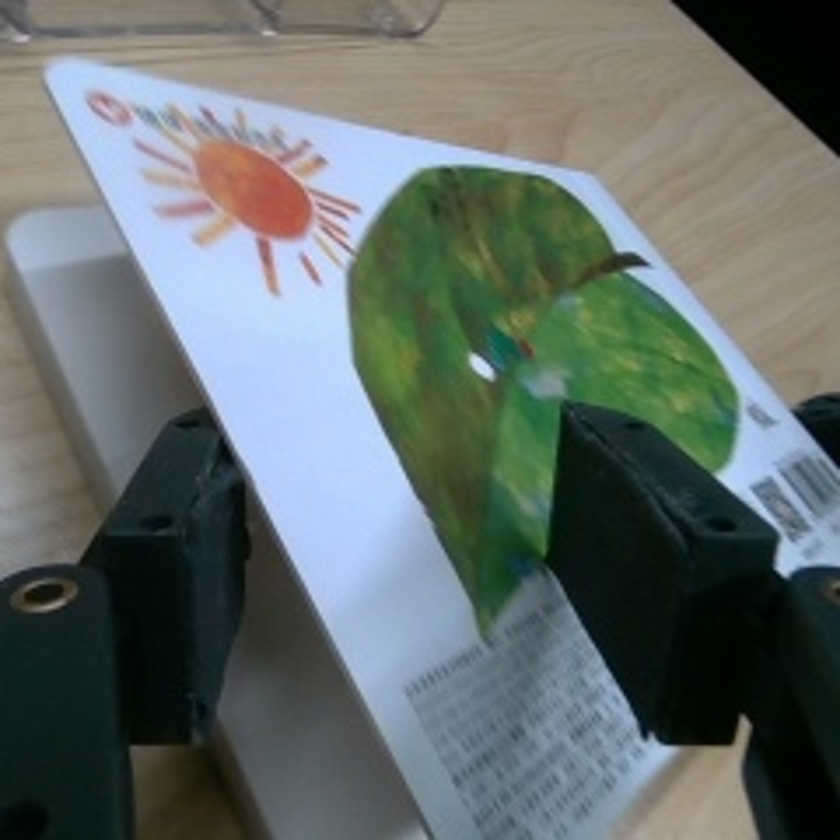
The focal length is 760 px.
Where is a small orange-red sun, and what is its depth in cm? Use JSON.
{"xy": [246, 180], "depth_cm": 12.6}
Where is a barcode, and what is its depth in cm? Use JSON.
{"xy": [813, 481], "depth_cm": 18.5}
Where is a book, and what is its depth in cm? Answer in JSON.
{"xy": [411, 288], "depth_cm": 13.7}
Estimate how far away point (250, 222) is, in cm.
11.7
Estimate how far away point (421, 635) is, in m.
0.086
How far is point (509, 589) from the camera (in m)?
0.097
